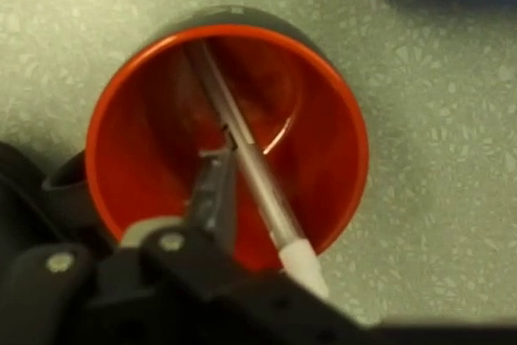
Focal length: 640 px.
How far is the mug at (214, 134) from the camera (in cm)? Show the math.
True size: about 8.6 cm
Edge pixels: (88, 125), (367, 145)
Size in pixels = sqrt((367 - 88)^2 + (145 - 125)^2) = 280 px
Depth = focal length * true size / size in pixels = 640 * 8.6 / 280 = 19.7 cm
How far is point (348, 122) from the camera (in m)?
0.204
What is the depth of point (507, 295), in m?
0.318
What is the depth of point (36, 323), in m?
0.093
